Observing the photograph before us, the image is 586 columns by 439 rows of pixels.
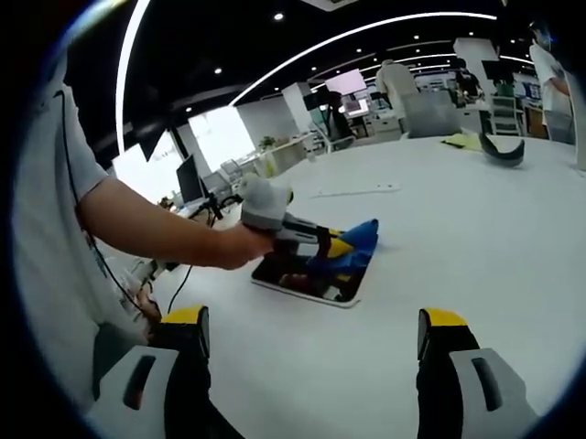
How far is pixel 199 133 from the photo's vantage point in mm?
3857

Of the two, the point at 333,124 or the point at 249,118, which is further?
the point at 249,118

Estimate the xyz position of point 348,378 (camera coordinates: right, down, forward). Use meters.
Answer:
(0.045, 0.164, 0.152)

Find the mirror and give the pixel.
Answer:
[307,282]

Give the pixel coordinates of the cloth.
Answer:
(359, 240)

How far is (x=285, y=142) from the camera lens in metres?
4.334

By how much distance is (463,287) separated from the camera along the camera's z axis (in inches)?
6.84

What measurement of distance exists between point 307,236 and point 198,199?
80.2 centimetres

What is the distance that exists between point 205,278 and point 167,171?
4129 mm

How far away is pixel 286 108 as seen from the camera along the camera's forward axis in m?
5.594

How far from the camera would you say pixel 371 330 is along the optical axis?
0.194 meters

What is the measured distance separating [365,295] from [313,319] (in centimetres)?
7.8

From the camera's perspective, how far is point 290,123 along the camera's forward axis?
5.749m

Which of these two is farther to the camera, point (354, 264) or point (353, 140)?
point (353, 140)

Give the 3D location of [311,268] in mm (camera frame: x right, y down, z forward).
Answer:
(11, 78, 329)

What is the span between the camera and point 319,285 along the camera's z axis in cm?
28.7

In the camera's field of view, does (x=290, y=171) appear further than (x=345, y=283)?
Yes

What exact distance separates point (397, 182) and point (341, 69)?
6571mm

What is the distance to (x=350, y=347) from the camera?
0.185m
